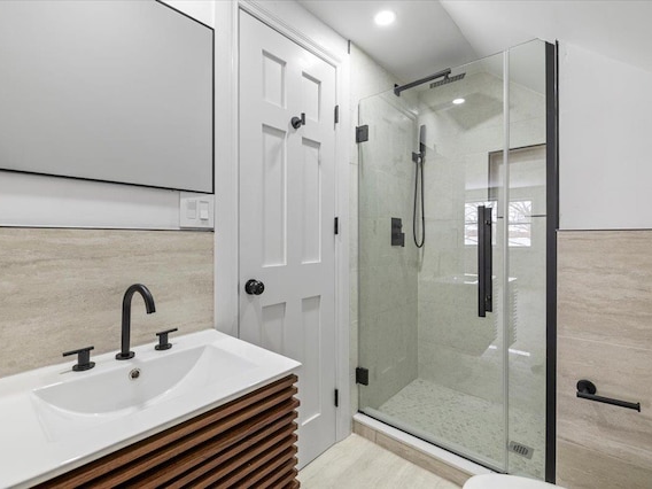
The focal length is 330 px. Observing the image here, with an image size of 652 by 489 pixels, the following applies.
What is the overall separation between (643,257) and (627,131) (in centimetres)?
47

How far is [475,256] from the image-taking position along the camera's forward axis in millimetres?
1831

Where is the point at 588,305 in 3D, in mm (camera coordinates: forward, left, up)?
(1343, -1036, -243)

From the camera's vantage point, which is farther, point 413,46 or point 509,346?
point 413,46

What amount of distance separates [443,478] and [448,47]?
2514 mm

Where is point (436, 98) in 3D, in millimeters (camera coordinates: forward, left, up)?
(1995, -659, 876)

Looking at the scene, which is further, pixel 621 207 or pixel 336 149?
pixel 336 149

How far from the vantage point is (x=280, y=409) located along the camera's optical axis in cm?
95

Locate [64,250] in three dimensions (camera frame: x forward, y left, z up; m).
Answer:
(0.98, 0.80, -0.02)

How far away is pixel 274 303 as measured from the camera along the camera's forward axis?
1623mm

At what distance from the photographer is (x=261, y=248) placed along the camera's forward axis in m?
1.56

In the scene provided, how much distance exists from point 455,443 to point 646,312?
1115mm

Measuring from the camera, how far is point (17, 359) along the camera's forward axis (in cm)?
89

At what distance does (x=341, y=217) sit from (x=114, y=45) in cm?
132

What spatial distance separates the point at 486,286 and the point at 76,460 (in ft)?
5.85

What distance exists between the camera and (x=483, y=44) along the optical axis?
2.04 metres

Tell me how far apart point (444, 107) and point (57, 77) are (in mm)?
1850

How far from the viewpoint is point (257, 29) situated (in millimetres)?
1519

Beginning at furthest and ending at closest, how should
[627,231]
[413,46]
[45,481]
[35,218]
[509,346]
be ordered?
[413,46]
[509,346]
[627,231]
[35,218]
[45,481]

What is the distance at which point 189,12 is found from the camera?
1.27 meters

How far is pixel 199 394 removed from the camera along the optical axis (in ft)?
2.63

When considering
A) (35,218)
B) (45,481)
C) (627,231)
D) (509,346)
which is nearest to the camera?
(45,481)

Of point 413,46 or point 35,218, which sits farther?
point 413,46
